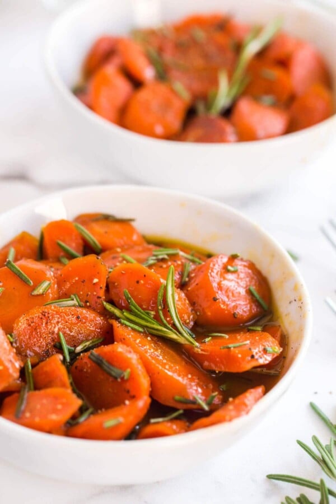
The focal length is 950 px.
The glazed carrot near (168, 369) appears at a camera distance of 338 millimeters.
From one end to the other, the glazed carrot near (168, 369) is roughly 48 millimeters.
